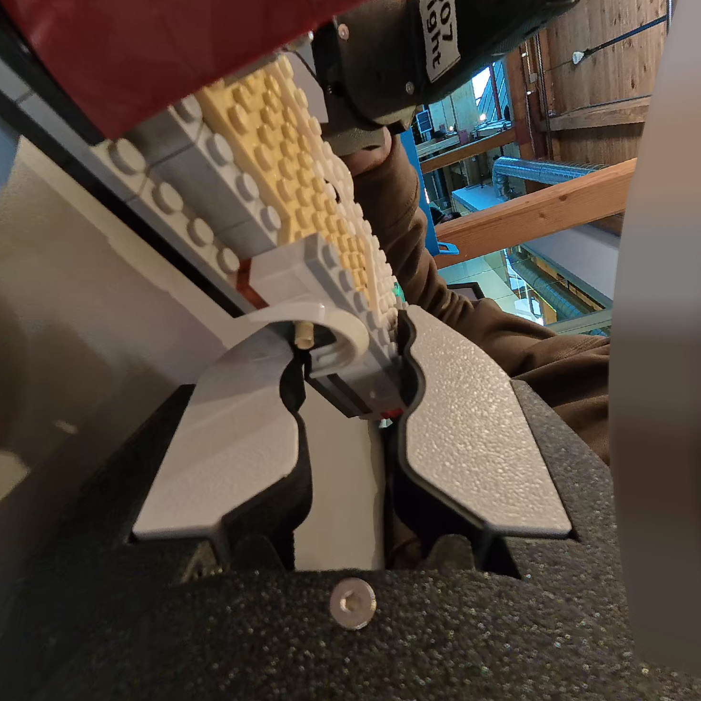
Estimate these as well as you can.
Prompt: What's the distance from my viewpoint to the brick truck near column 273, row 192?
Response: Approx. 77mm

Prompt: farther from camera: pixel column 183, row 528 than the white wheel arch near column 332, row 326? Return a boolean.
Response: False

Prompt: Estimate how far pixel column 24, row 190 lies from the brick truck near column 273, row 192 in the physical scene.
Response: Approx. 76mm

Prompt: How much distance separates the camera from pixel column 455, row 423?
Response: Approx. 82mm

